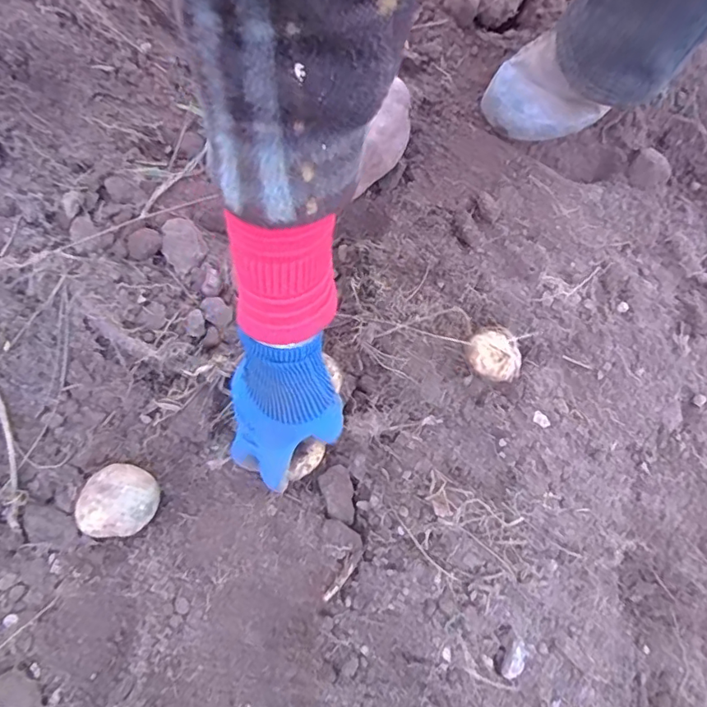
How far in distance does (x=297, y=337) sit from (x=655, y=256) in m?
0.432

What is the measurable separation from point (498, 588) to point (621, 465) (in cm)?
18.8

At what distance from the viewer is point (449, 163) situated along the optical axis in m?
0.581

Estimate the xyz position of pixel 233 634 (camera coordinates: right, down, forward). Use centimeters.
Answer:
(-10.3, 24.2, 46.8)

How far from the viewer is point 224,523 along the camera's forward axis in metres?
0.491

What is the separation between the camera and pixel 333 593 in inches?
17.87

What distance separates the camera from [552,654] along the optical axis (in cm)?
47.7

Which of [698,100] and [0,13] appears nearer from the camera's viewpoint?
[0,13]

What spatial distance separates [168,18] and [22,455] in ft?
1.454

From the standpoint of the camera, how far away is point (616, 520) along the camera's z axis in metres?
0.529

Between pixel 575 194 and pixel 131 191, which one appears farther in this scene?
pixel 575 194

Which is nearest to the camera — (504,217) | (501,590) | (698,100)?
(501,590)

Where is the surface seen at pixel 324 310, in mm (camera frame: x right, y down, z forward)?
(-20, -29, 367)

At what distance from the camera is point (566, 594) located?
48.1cm

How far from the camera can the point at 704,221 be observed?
0.626 metres

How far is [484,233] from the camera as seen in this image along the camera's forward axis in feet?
1.805

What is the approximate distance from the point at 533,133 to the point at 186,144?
35.9 cm

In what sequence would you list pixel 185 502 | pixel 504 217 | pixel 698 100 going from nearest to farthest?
1. pixel 185 502
2. pixel 504 217
3. pixel 698 100

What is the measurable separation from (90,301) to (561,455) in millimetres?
449

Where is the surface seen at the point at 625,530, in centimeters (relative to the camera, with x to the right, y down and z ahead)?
(26.7, 17.4, 53.3)

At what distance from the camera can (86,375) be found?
48.9 cm

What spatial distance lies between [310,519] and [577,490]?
25.0 centimetres

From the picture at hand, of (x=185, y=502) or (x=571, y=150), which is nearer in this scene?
(x=185, y=502)
